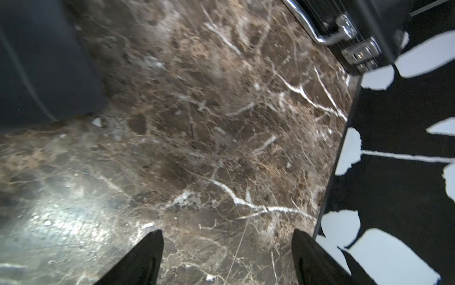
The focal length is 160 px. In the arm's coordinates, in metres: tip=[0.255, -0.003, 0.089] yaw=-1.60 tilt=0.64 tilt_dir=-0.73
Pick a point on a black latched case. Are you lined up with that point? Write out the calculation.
Black latched case: at (359, 28)
Going straight down, the gripper lands at: (193, 197)
Offset right in the image ≈ 0.214 m
Offset up in the image ≈ 0.202 m
Image right, in the arm's axes = (cos(yaw), sin(yaw)) = (cos(-1.60), sin(-1.60)) = (-0.029, -1.000)
Image up, in the arm's axes = (-sin(yaw), cos(yaw)) = (1.000, -0.029)
Move = offset right × image right + offset up × image up = 0.214 × (-0.029, -1.000) + 0.202 × (1.000, -0.029) = (0.196, -0.220) m
New position = tip + move = (0.255, -0.003) + (0.196, -0.220) = (0.451, -0.223) m
Distance to move = √(0.196² + (-0.220)²) = 0.295 m
Lined up (within 0.02 m)? 0.295 ≥ 0.02, so no
